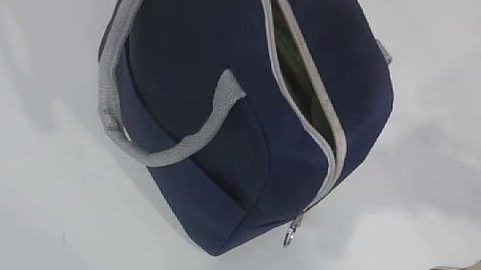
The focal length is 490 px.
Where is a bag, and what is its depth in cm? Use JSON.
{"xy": [247, 99], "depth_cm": 29.3}
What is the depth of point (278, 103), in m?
0.293
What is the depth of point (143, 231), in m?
0.457
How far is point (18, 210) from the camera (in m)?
0.426
